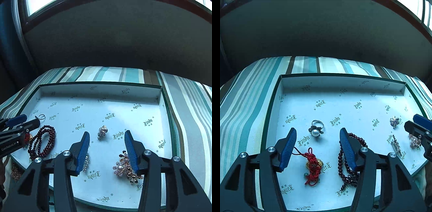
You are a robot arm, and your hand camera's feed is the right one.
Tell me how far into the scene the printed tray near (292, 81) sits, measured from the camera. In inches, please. 7.1 in.
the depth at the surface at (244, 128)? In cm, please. 13.0 cm.
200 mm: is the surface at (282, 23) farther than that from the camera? Yep.
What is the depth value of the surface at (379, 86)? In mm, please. 217 mm.
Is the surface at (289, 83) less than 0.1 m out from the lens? Nope.
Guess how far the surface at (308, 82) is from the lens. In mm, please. 187 mm.
